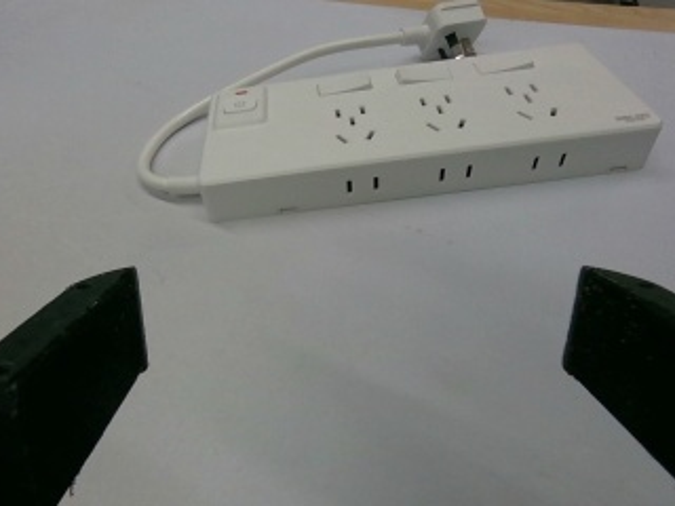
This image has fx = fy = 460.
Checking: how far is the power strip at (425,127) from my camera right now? Approx. 0.223 m
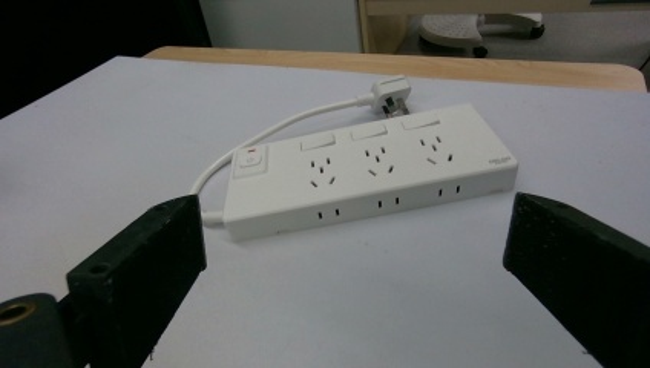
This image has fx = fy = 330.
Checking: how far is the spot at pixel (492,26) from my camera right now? Approx. 1.830 m
